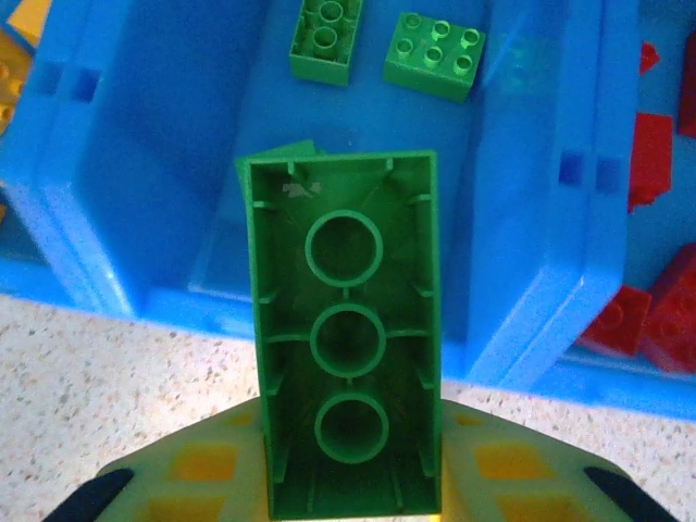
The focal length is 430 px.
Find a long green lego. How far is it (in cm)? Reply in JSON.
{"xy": [344, 249], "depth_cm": 7.8}
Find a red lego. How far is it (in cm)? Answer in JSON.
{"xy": [612, 334], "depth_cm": 19.7}
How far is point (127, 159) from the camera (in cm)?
13.9
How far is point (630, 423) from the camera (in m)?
0.215
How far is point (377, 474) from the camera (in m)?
0.078
